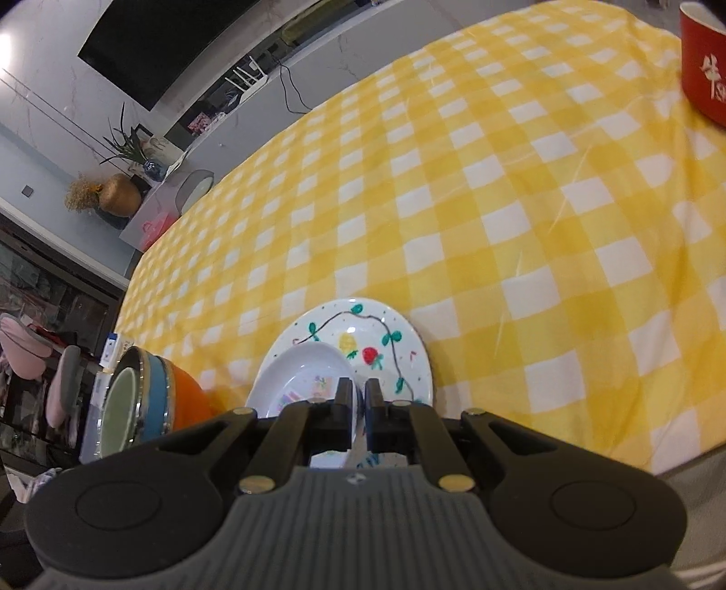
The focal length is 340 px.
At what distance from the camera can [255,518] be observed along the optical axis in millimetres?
44

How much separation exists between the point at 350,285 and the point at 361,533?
0.228 metres

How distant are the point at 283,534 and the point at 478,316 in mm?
175

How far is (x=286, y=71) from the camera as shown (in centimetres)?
131.3

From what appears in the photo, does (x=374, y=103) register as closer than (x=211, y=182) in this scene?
Yes

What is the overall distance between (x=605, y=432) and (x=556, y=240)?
0.116 meters

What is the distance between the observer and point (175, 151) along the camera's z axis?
178.5cm

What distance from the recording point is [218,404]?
29.9cm

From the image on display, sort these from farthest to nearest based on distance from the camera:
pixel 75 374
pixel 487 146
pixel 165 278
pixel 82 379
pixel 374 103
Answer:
1. pixel 82 379
2. pixel 75 374
3. pixel 165 278
4. pixel 374 103
5. pixel 487 146

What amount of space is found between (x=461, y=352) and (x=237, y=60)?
6.442ft

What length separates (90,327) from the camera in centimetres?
232.8

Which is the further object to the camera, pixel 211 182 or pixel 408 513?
pixel 211 182

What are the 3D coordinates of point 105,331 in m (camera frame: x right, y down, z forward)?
(-1.987, 0.205, 2.123)

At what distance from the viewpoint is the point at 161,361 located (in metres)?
0.251

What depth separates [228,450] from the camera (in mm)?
64

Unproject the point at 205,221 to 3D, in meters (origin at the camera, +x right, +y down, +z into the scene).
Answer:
(-0.274, -0.151, 0.551)

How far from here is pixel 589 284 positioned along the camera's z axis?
158 millimetres

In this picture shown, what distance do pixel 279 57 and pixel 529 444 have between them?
6.432ft

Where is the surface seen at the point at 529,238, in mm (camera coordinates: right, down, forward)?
(108, -43, 193)

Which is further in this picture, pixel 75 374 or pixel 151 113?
pixel 151 113

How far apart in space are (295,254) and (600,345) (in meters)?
0.274

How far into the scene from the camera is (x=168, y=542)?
3.6 cm

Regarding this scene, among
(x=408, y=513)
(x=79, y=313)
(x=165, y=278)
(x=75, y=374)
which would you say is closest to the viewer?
(x=408, y=513)
